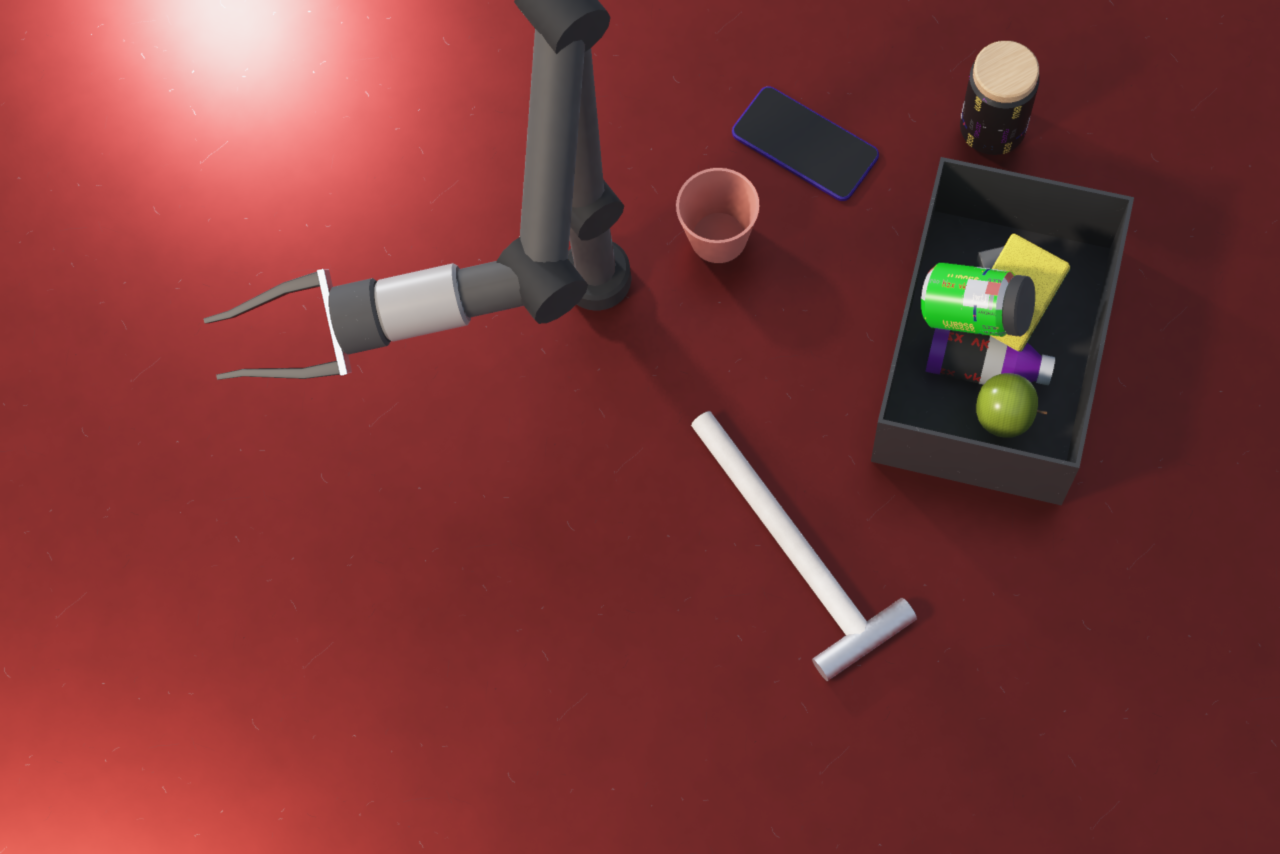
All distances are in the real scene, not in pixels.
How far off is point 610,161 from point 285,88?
38.3cm

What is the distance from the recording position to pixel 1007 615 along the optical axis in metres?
2.055

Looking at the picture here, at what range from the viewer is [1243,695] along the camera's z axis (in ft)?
6.611

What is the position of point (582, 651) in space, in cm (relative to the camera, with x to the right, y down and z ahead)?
(-5.8, 22.8, 206.4)

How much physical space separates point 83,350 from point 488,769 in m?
0.645

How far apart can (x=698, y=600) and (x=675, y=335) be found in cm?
29.4

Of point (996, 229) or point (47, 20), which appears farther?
point (47, 20)

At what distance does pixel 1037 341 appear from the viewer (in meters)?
2.150

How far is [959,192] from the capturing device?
215.2 centimetres

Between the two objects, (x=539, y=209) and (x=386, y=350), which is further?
(x=386, y=350)

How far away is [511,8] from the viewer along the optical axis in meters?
2.323

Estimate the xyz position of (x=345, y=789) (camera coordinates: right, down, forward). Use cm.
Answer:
(-29.4, 36.2, 202.8)

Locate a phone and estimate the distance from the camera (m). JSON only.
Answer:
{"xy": [805, 143], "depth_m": 2.237}

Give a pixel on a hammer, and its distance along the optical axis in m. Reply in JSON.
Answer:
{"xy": [806, 560], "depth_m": 2.058}

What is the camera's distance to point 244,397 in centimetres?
217.7

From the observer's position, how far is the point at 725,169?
2.152m

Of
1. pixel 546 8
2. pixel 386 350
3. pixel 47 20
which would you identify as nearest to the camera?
pixel 546 8

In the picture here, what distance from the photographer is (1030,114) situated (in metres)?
2.181

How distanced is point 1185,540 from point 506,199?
0.811 metres
